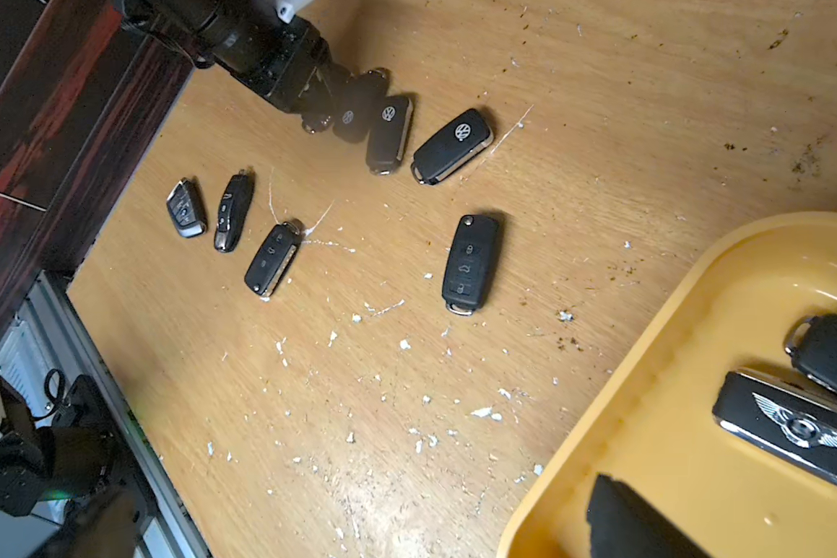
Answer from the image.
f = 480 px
Question: Does the TCP fall short of the winged silver badge at x=805, y=430 after 5 centimetres along its heading? Return a boolean.
Answer: true

Question: Should you shift left or right to be lined up with the winged silver badge at x=805, y=430?
Answer: right

Question: Please report the distance between the lens and the car key at x=463, y=136. Use cm. Spell it out.
Answer: thirty-eight centimetres

Question: Follow the gripper's pointing line: does it get within 4 centimetres of the car key at x=463, y=136? Return a boolean.
Answer: false

